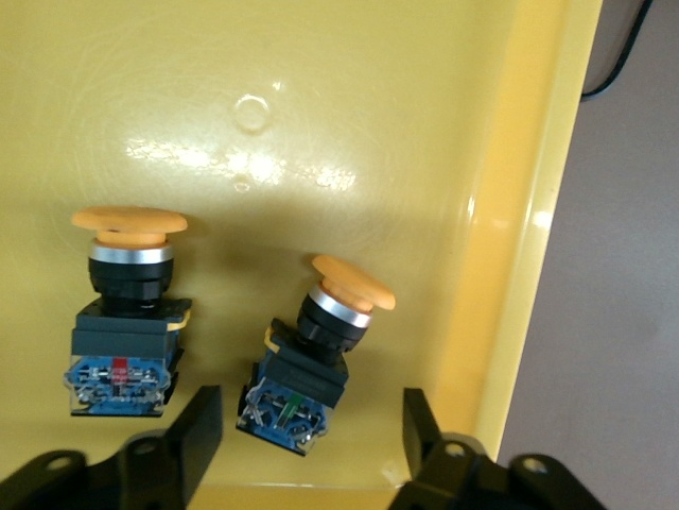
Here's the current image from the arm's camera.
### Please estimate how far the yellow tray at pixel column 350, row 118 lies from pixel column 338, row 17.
4.2 centimetres

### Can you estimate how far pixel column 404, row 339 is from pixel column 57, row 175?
16.7 centimetres

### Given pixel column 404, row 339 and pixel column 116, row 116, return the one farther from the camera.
Pixel column 404, row 339

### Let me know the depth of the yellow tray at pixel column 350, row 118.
18.2 centimetres

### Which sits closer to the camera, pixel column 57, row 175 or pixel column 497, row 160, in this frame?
Pixel column 57, row 175

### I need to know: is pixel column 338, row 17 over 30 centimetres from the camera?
No

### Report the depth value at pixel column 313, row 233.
18.7 centimetres

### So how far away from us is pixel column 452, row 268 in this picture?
20.1 centimetres

